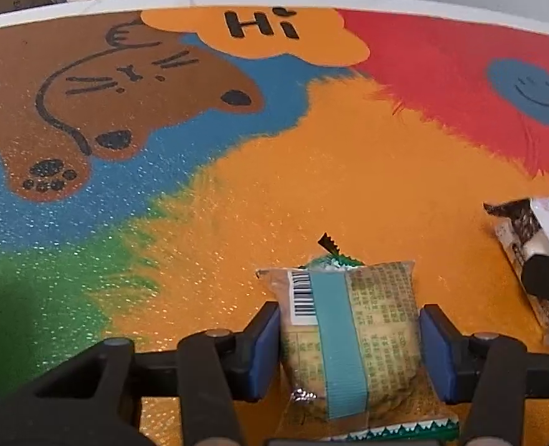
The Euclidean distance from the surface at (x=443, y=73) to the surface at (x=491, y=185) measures 4.3 inches.
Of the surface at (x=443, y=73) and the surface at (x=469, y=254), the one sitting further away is the surface at (x=443, y=73).
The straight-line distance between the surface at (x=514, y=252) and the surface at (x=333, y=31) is 8.3 inches.
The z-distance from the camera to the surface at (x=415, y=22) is 14.0 inches.
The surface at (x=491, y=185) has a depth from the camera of 9.5 inches.
